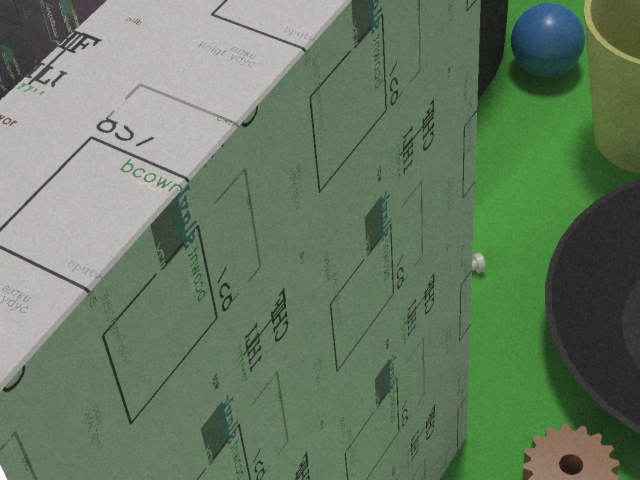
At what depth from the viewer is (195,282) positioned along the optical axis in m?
0.31

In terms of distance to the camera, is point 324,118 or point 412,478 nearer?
point 324,118

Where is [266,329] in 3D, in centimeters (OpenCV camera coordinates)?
(-1.4, 2.4, 36.0)

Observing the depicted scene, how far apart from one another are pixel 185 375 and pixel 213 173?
55 mm

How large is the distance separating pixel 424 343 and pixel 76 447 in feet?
0.70

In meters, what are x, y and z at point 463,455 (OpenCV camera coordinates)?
(0.063, 0.094, 0.587)

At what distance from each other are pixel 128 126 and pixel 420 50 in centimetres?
10.8

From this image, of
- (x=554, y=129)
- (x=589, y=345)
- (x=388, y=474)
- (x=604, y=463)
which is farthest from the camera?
(x=554, y=129)

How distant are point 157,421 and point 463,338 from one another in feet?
0.74

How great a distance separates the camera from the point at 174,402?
328 millimetres

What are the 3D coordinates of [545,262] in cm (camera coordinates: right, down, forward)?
(11.0, 1.1, 65.5)

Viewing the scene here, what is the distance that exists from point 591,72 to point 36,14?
0.882 ft

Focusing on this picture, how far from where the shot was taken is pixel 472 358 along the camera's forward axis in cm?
62.1

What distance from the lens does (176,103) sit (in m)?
0.31

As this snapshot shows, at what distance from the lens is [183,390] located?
0.33 metres

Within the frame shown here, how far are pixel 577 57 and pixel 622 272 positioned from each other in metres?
0.14

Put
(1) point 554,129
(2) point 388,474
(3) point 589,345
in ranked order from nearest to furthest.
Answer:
(2) point 388,474
(3) point 589,345
(1) point 554,129

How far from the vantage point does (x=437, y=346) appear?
1.649ft

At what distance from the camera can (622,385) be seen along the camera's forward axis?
1.940 ft

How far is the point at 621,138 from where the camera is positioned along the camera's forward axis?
672 millimetres

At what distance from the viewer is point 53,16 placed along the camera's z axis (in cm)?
59.9

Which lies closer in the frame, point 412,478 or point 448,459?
point 412,478
